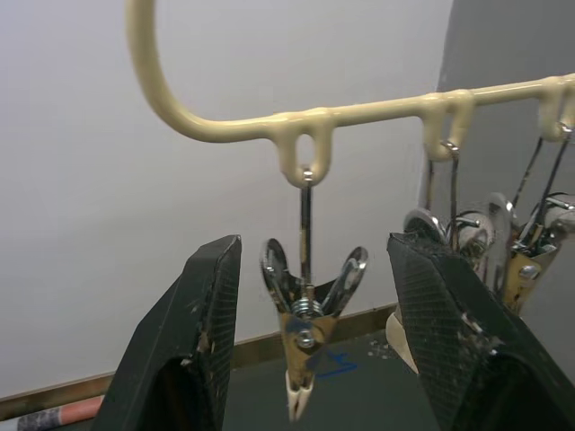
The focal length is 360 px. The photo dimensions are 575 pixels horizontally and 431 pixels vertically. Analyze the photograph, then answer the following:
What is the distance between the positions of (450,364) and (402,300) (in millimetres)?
28

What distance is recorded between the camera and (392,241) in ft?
0.342

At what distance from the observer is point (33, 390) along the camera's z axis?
87.0 centimetres

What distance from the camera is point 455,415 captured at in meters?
0.066

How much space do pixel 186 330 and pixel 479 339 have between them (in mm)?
51

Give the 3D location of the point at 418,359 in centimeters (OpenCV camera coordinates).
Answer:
(3.2, 3.5, 8.3)

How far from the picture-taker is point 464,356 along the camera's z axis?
0.063m

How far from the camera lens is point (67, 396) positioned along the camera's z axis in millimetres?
902

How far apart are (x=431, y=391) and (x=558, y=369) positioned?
0.025 m

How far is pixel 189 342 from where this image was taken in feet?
0.199

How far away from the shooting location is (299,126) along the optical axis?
0.368 feet

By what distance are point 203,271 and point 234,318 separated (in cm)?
2.1

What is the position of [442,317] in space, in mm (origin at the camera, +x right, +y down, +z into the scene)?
(31, 21, 70)

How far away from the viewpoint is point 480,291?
0.220ft

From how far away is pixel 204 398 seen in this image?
64 millimetres

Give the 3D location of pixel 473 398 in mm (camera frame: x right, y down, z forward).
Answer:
(34, 33, 62)

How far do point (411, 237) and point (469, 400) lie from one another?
4.4 cm
